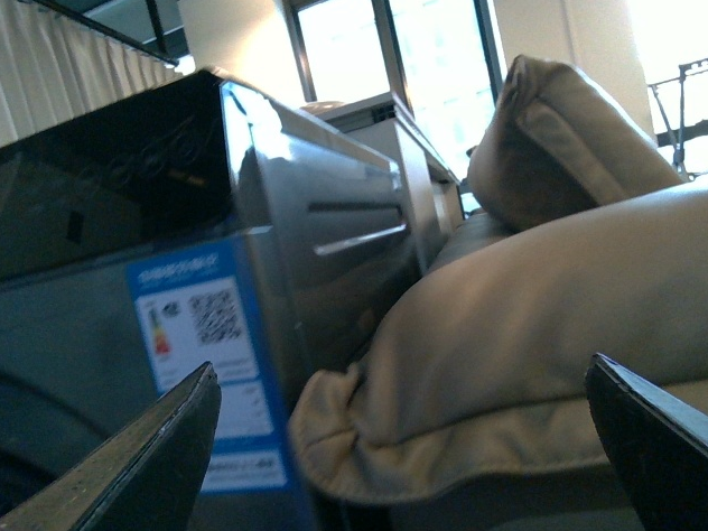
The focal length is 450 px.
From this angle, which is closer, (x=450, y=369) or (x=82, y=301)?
(x=450, y=369)

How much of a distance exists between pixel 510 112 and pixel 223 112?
0.42 metres

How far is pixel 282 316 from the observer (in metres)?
0.24

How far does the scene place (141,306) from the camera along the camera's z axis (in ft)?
0.79

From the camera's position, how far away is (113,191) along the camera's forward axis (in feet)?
0.79

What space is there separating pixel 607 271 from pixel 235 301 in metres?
0.18

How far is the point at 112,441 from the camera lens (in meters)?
0.07

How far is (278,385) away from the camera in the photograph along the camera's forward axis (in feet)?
0.74

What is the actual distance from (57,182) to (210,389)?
0.734 ft

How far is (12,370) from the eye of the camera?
277 mm

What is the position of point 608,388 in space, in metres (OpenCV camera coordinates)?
(0.051, 0.025, 0.089)

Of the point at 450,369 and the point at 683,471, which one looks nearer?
the point at 683,471

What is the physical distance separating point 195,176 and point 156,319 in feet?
0.26

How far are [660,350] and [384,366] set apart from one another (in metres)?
0.12

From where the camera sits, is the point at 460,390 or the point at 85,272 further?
the point at 85,272

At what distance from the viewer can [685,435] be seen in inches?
2.78

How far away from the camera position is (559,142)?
0.52 m

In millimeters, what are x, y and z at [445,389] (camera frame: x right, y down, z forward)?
(43, 59, 211)

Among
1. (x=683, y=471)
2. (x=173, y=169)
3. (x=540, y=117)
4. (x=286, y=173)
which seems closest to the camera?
(x=683, y=471)

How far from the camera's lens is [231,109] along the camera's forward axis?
0.748 feet

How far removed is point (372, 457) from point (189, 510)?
0.440 ft

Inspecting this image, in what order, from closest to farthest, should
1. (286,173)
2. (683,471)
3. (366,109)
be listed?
1. (683,471)
2. (286,173)
3. (366,109)

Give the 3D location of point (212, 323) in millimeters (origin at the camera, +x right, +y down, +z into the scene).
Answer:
(-73, 30, 230)
